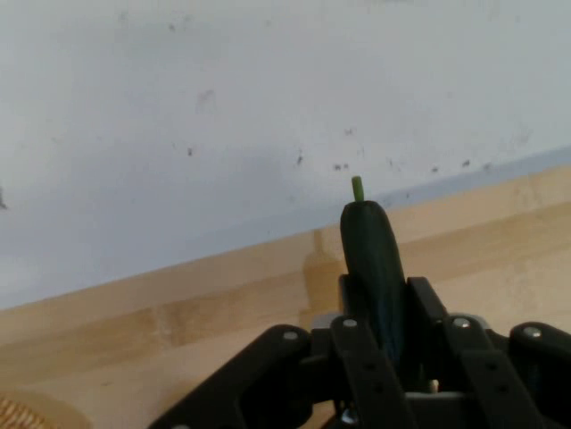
the depth at the spot at [398, 306]?
Answer:
Its depth is about 6.8 inches.
the depth at the spot at [379, 152]?
Answer:
Its depth is about 12.7 inches.
the depth at the spot at [151, 28]?
Answer:
Its depth is about 14.6 inches.
